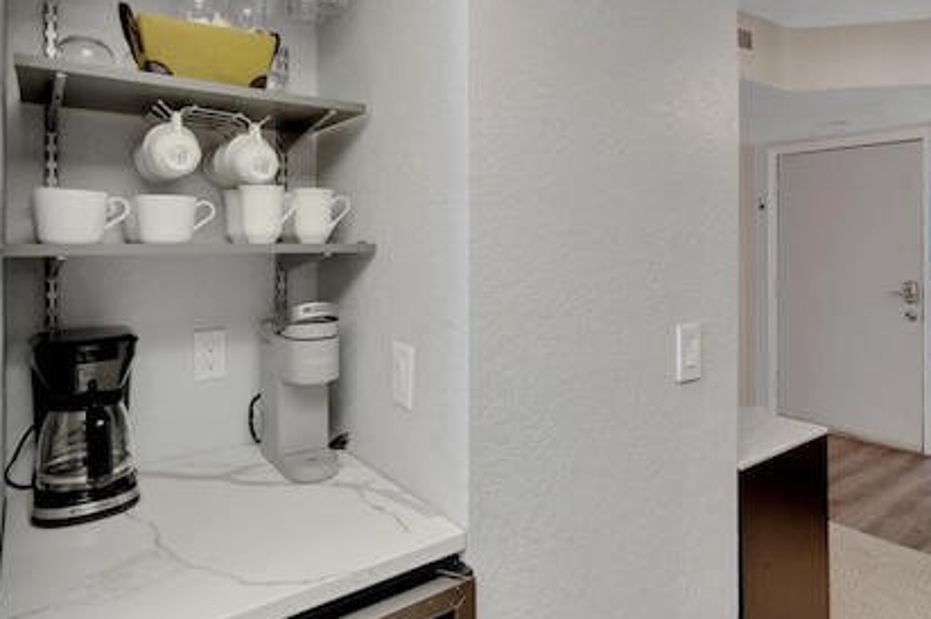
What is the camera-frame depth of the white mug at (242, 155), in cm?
124.8
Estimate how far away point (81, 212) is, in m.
1.030
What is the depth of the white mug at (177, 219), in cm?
112.7
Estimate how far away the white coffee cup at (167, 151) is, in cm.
115.9
